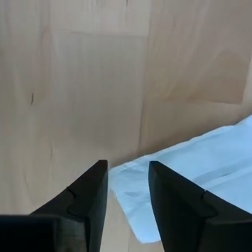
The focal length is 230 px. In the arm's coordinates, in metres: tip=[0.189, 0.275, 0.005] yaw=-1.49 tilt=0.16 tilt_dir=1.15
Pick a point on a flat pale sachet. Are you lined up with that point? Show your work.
Flat pale sachet: pixel (211, 170)
Where the gripper would land: (129, 159)
Offset right in the picture: about 0.042 m
Offset up in the picture: about -0.003 m
Picture right, in the arm's axes = (cos(yaw), sin(yaw)) = (cos(-1.49), sin(-1.49)) = (0.081, -0.997)
Picture up, in the arm's axes = (-sin(yaw), cos(yaw)) = (0.997, 0.081)
Move = offset right * picture right + offset up * picture up = 0.042 * (0.081, -0.997) + (-0.003) * (0.997, 0.081) = (0.000, -0.042) m
New position = tip + move = (0.189, 0.275) + (0.000, -0.042) = (0.189, 0.233) m
Length of the move = sqrt(0.000^2 + (-0.042)^2) = 0.042 m
Lined up (within 0.02 m)? 0.042 >= 0.02, so no
